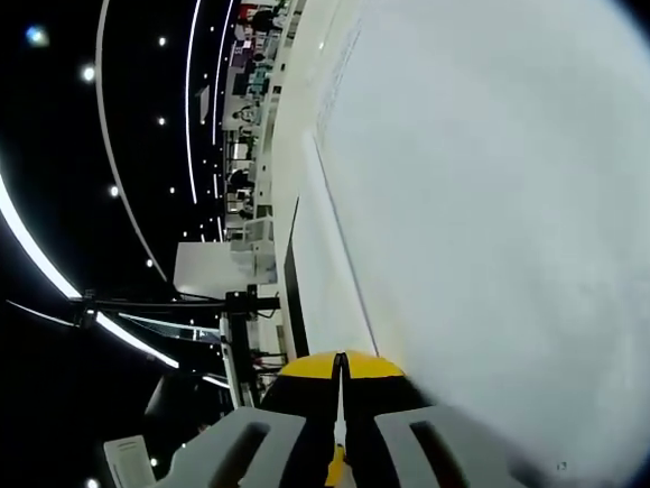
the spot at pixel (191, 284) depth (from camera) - 396.6cm
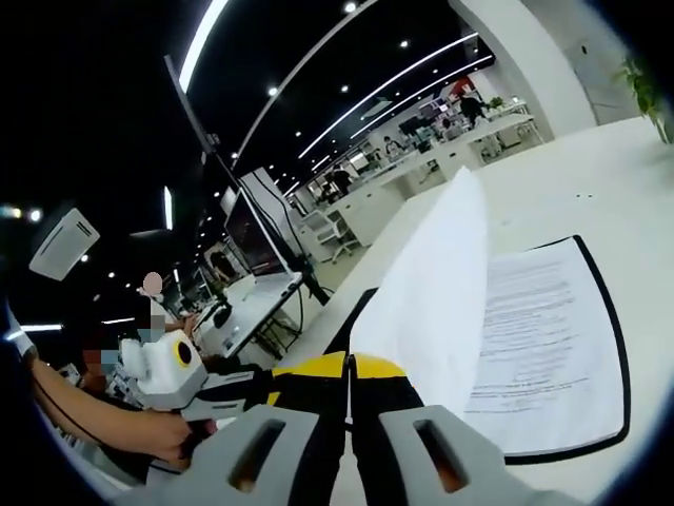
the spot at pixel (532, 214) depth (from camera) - 34.1cm
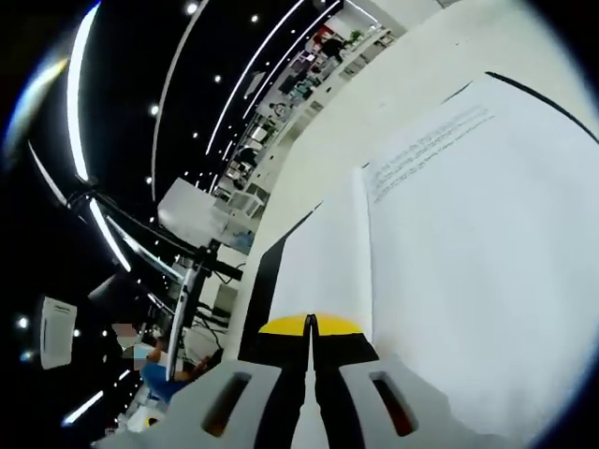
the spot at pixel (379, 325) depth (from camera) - 10.1cm
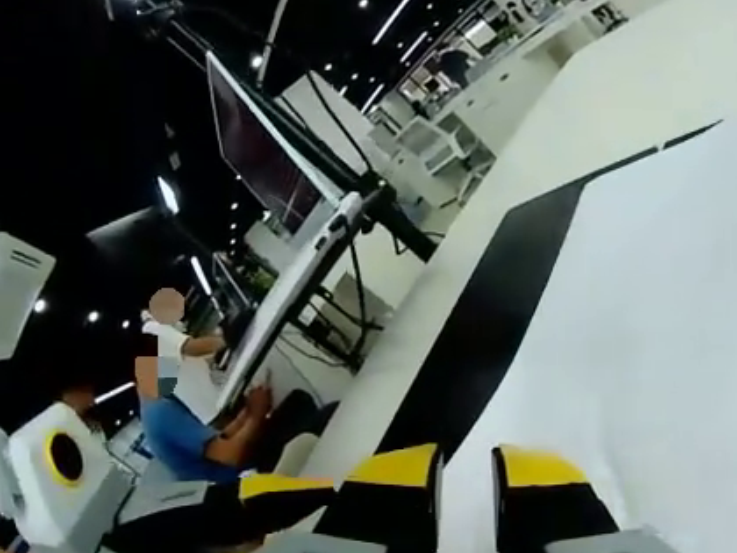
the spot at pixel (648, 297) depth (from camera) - 14.3cm
